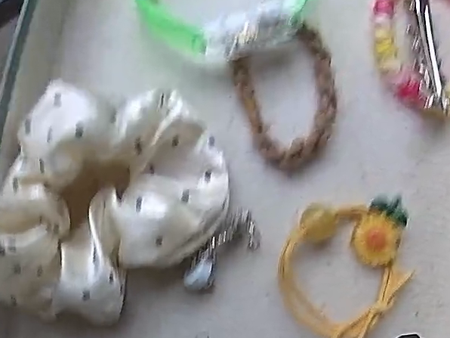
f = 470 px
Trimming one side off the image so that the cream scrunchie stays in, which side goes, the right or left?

right

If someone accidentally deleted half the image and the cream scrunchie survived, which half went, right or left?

right

